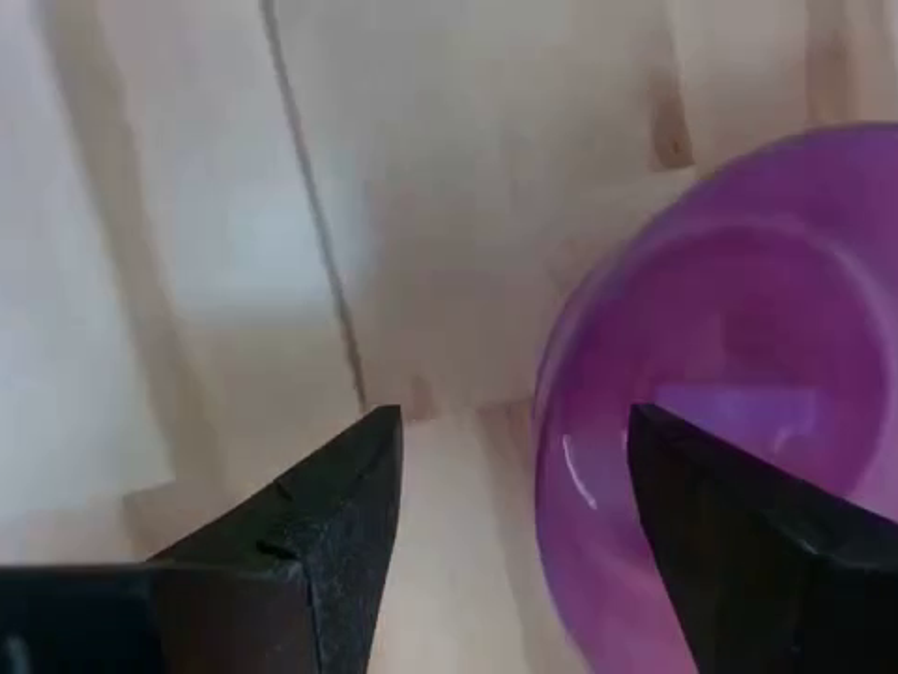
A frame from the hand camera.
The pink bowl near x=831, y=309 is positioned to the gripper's right.
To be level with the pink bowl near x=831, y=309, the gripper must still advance 4.0 cm.
